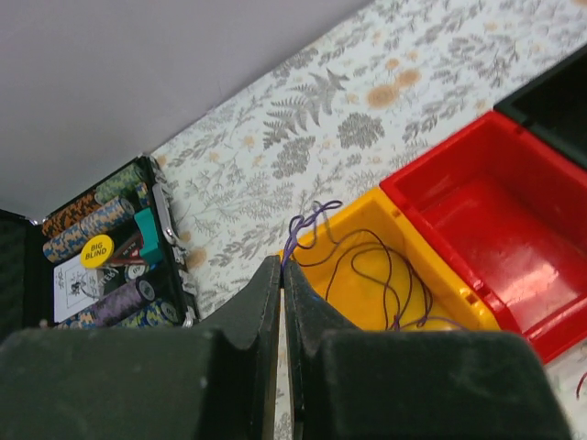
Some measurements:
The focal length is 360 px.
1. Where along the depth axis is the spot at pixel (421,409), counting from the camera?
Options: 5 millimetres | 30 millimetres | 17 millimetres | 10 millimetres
30 millimetres
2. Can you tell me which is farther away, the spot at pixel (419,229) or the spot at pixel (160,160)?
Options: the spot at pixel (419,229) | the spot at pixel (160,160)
the spot at pixel (160,160)
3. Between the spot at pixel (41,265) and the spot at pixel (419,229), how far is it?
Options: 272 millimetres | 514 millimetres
514 millimetres
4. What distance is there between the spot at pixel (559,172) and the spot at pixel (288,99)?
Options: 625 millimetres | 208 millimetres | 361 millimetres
361 millimetres
